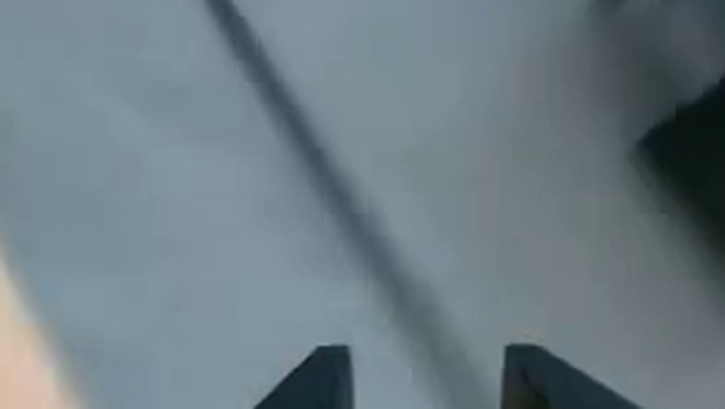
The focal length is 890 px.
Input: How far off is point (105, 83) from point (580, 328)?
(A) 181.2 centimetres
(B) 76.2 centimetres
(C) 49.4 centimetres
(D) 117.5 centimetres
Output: (D) 117.5 centimetres
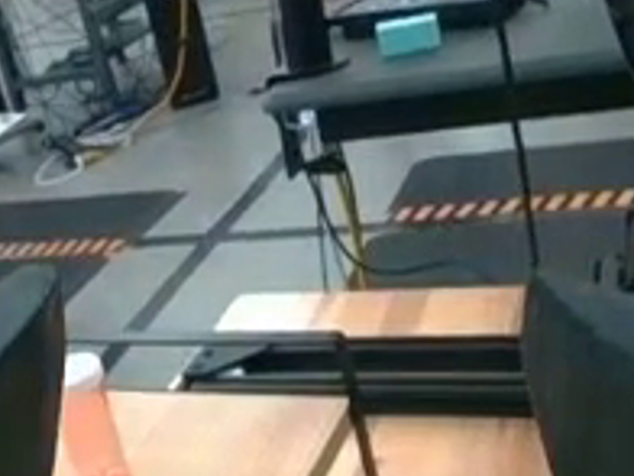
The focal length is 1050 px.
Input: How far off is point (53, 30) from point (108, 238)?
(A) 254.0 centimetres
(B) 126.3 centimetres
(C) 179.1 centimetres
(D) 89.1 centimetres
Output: (C) 179.1 centimetres
